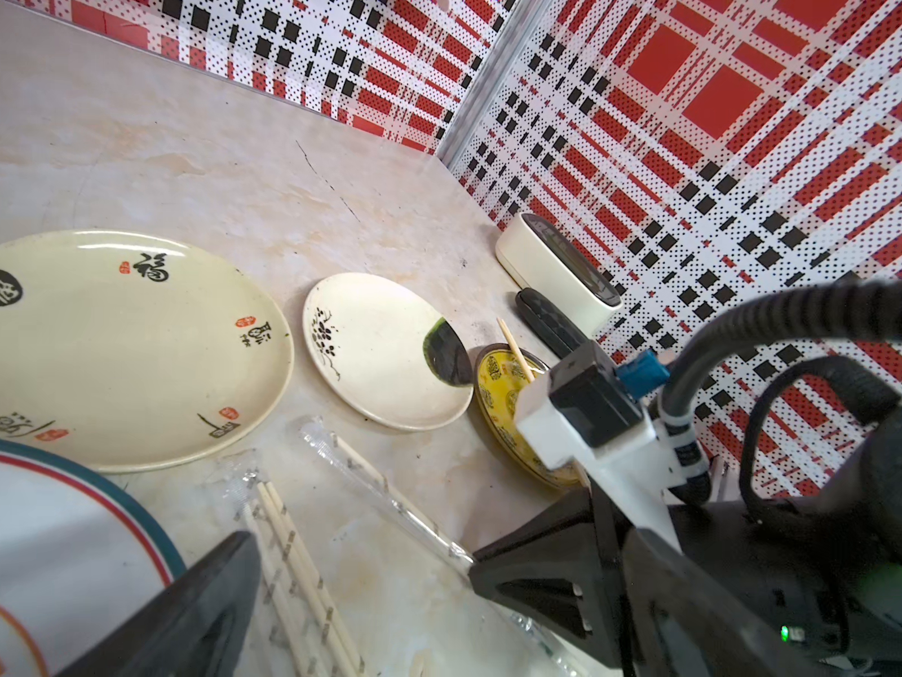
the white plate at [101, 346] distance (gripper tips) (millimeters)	208
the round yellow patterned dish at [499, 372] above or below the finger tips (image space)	above
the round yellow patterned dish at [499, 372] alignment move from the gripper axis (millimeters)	right by 62, then down by 120
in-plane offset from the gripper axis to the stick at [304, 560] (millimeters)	left by 66, then down by 88
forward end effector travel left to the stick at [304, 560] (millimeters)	57
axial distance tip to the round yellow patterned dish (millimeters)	269
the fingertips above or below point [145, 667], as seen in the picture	above
